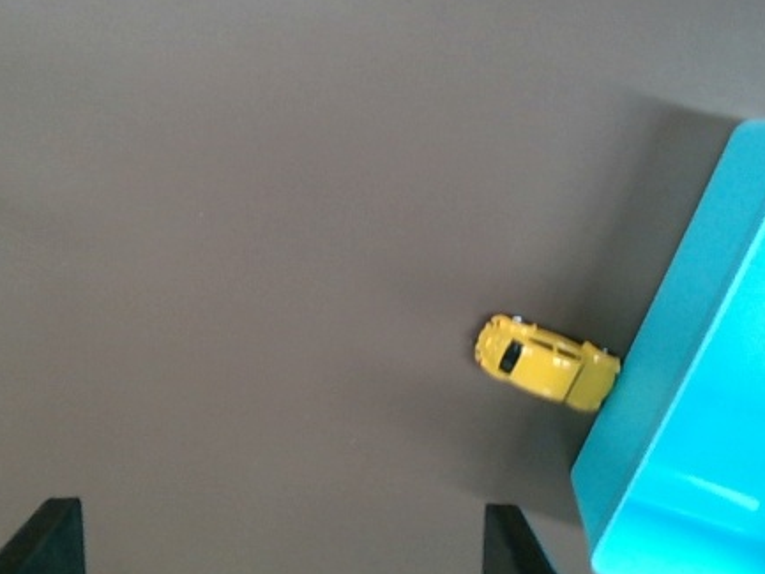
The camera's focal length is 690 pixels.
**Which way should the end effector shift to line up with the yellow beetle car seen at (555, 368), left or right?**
right

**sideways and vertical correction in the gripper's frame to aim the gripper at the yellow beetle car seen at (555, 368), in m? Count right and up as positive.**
(0.174, -0.050)

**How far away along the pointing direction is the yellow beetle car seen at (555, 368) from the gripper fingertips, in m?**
0.325

